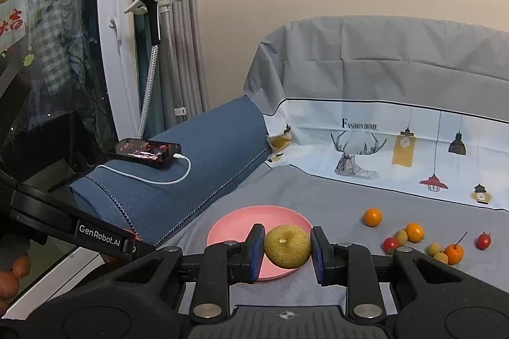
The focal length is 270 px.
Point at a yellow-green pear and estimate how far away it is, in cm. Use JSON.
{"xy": [287, 246], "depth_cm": 12.0}
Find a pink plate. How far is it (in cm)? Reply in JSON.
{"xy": [233, 228], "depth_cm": 53.5}
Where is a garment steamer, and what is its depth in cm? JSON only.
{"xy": [152, 15], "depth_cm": 75.6}
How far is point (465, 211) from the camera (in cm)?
54.4
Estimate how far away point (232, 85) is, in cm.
118.4
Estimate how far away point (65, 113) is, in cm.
126.3
